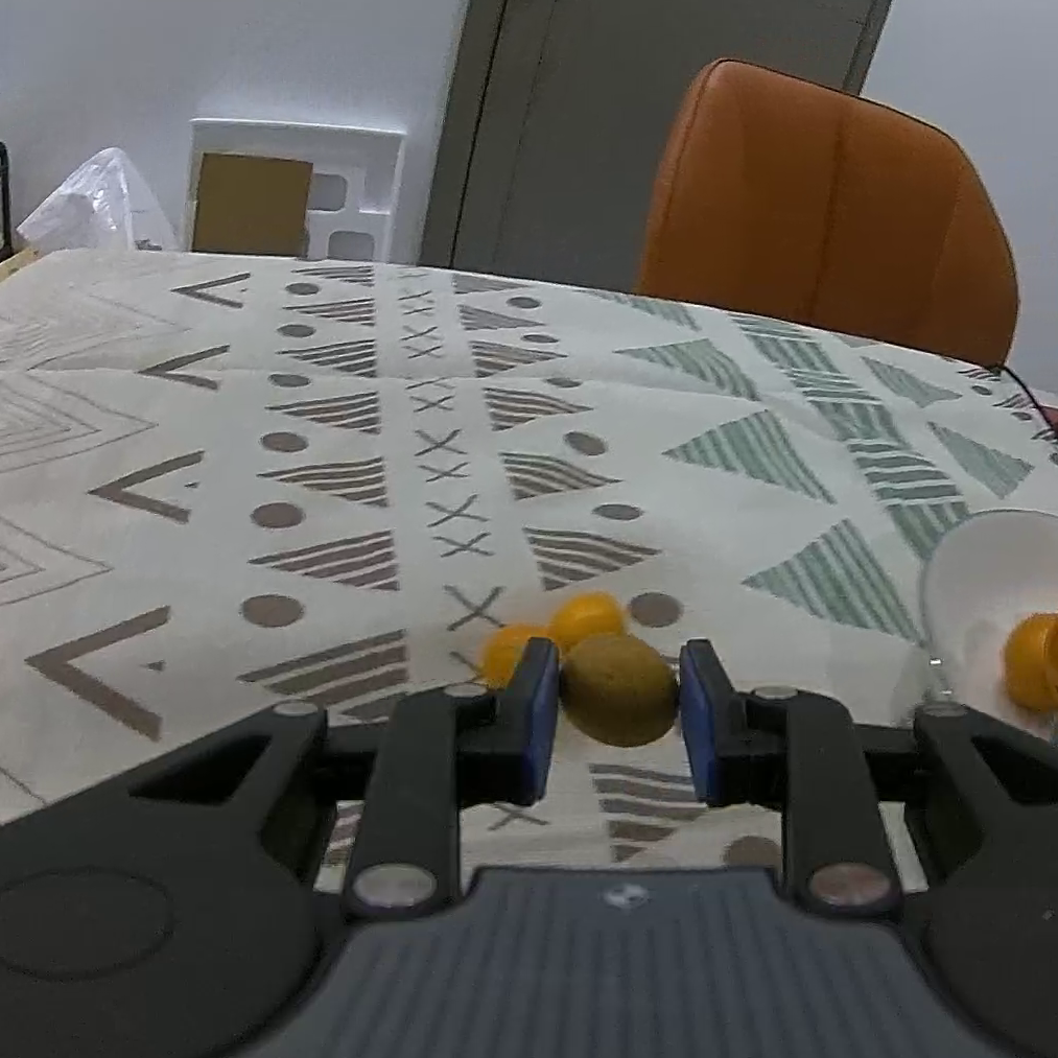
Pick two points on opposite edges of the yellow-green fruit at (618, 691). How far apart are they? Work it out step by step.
True span ≈ 2.1 cm
Edges: (618, 634), (618, 746)
Apparent span = 746 − 634 = 112 px
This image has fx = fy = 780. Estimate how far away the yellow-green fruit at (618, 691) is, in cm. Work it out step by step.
Distance = focal length × true span / apparent span = 780 × 2.1 / 112 = 14.6 cm
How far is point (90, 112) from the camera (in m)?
1.221
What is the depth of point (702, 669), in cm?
12.7
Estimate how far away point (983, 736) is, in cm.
8.7
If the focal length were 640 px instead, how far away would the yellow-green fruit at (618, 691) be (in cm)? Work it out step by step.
Distance = focal length × true span / apparent span = 640 × 2.1 / 112 = 12.0 cm
